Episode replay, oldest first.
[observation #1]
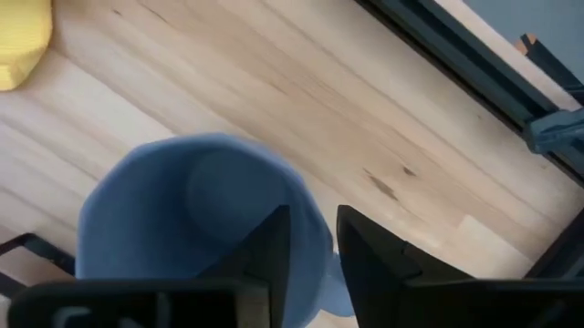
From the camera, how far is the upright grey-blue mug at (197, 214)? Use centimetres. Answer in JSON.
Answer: {"value_cm": 16.8}
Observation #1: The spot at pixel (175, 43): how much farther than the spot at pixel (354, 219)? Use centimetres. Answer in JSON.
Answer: {"value_cm": 9.2}
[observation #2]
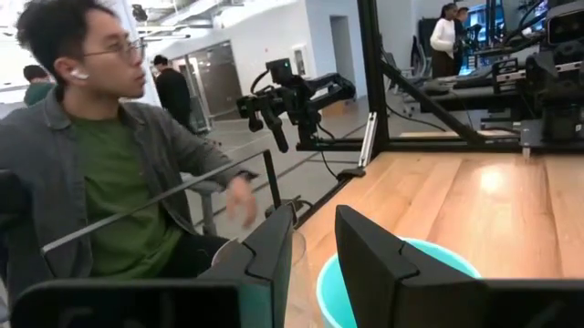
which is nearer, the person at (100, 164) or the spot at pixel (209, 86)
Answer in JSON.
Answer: {"value": "person at (100, 164)"}
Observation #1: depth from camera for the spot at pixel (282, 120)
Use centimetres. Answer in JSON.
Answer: {"value_cm": 19.7}
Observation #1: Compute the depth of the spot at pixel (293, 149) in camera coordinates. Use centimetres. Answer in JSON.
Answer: {"value_cm": 20.0}
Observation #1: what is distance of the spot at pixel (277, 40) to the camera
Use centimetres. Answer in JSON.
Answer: {"value_cm": 18.9}
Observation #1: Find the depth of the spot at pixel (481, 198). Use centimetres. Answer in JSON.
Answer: {"value_cm": 21.4}
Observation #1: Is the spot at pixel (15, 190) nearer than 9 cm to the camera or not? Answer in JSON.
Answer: {"value": false}
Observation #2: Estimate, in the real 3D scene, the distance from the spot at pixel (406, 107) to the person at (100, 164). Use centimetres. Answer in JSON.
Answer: {"value_cm": 73.1}
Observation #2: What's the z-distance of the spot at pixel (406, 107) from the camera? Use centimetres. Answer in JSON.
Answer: {"value_cm": 80.5}
